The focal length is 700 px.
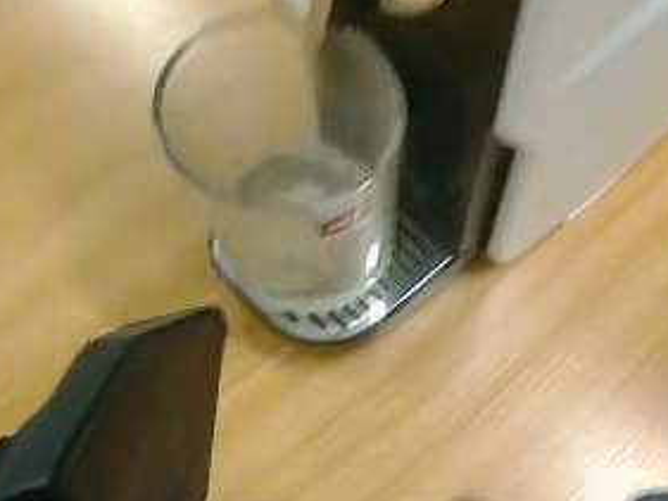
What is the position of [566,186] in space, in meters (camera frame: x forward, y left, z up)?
(0.284, -0.094, 0.027)

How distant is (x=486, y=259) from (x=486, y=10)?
0.153 m

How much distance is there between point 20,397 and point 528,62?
230 millimetres

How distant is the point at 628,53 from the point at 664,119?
11.7 cm

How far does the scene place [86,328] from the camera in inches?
12.11

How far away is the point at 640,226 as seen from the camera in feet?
1.059

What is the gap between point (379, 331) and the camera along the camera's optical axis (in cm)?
28.4

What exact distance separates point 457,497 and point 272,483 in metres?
0.073

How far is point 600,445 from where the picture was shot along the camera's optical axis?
0.898 ft

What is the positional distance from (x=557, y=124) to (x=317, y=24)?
0.082m

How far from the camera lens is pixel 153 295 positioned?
31.4 centimetres

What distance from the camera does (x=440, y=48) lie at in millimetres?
207

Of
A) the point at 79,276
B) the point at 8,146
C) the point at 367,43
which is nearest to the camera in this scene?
the point at 367,43

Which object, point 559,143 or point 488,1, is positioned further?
point 559,143

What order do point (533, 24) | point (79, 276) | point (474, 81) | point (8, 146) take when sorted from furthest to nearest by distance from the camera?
point (8, 146) → point (79, 276) → point (474, 81) → point (533, 24)

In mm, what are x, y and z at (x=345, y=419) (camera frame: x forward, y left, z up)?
(284, -4, -68)

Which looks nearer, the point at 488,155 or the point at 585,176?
the point at 488,155

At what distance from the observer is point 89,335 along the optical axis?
0.306 metres

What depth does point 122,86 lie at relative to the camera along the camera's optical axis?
36.6 centimetres

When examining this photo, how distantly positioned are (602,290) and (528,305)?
0.117 ft

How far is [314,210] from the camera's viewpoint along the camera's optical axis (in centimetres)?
20.7

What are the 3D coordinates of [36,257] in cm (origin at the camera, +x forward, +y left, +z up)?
(32.4, 12.3, -0.5)
